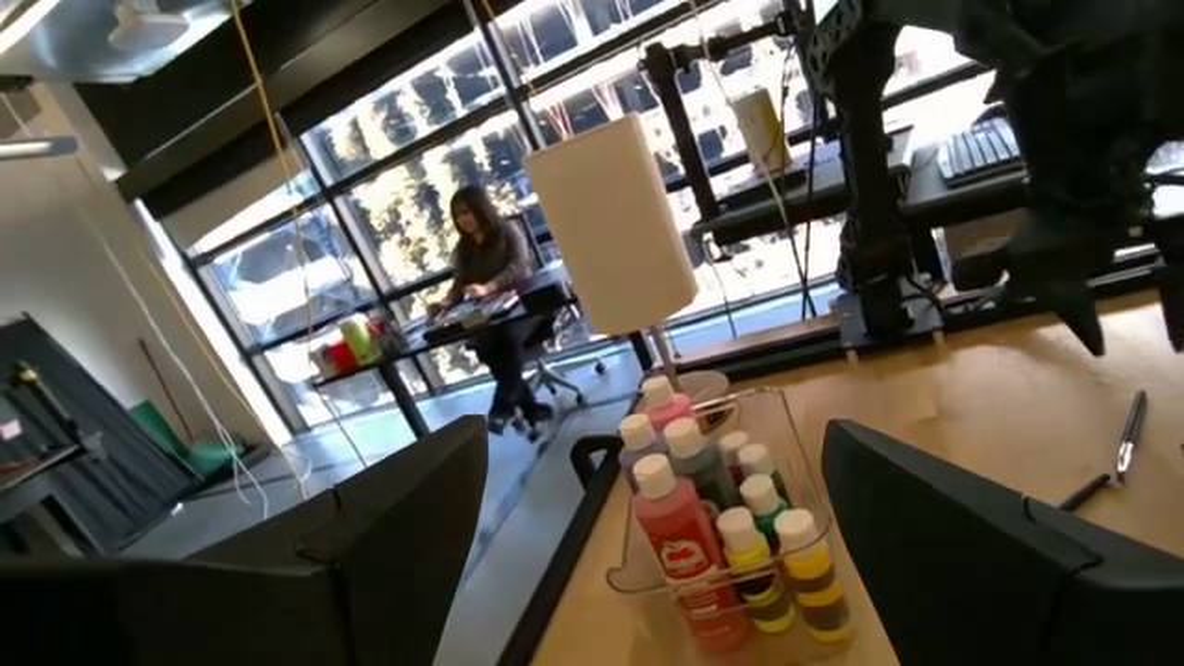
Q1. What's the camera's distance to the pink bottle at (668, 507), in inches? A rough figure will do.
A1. From the lens, the pink bottle at (668, 507) is about 17in away.

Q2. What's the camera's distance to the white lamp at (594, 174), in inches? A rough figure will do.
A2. From the lens, the white lamp at (594, 174) is about 28in away.

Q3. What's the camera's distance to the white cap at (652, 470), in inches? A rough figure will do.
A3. From the lens, the white cap at (652, 470) is about 17in away.

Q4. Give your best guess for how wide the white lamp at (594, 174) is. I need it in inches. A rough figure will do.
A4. The true width of the white lamp at (594, 174) is 6in.

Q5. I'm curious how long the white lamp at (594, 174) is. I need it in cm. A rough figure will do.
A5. Measured end to end, the white lamp at (594, 174) is approximately 25cm.

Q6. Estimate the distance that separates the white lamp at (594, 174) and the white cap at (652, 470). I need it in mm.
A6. The direct distance between the white lamp at (594, 174) and the white cap at (652, 470) works out to 394mm.

